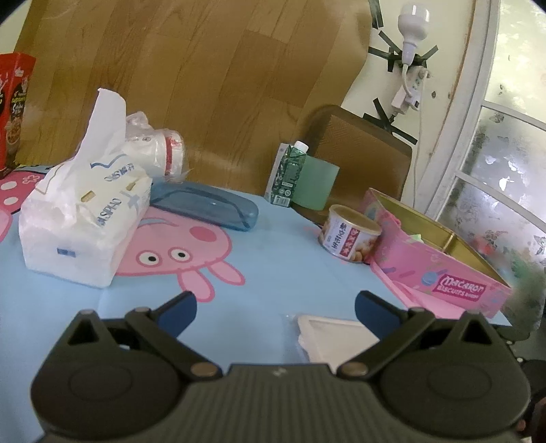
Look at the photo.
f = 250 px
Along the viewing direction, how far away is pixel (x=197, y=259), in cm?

23.2 centimeters

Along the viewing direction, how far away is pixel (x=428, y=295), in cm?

34.2 centimeters

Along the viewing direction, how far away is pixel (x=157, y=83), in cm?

36.2 centimeters

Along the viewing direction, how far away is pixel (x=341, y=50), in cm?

42.5 centimeters

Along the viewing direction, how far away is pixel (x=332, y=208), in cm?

36.8 centimeters

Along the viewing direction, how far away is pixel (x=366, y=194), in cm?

56.8 centimeters

